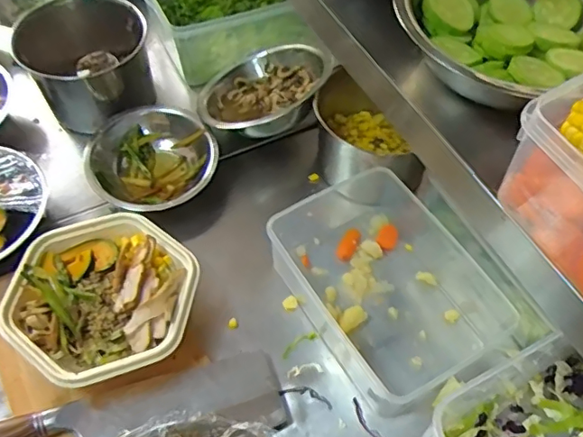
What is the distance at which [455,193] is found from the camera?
84.7cm

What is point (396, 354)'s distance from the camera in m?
0.634

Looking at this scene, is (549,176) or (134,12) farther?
(134,12)

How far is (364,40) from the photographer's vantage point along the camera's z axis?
22.51 inches

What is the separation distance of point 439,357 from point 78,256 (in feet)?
1.407

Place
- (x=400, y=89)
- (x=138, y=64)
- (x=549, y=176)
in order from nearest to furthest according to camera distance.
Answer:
(x=549, y=176)
(x=400, y=89)
(x=138, y=64)

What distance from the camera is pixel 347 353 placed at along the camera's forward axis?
638 millimetres

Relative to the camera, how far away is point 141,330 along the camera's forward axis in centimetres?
58.7

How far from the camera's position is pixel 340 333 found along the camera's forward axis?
65.0 centimetres

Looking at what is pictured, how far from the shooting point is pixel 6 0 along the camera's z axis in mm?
920

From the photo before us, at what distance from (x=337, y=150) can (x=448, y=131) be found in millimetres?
260

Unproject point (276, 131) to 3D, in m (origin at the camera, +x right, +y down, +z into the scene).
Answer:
(-0.020, -0.122, 0.785)

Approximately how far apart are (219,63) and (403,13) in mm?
523

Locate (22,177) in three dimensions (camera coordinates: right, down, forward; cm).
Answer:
(-34.0, -5.0, 71.0)

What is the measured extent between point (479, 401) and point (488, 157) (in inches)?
11.18

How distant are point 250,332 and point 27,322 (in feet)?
0.788

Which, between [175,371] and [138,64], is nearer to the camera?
[175,371]

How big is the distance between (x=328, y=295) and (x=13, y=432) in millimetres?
370

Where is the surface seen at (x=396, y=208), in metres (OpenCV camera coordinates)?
(0.149, -0.013, 0.765)

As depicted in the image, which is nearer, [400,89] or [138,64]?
[400,89]

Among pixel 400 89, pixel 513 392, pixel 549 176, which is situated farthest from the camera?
pixel 513 392

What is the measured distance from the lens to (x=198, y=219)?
0.756m

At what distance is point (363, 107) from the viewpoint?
2.771 ft
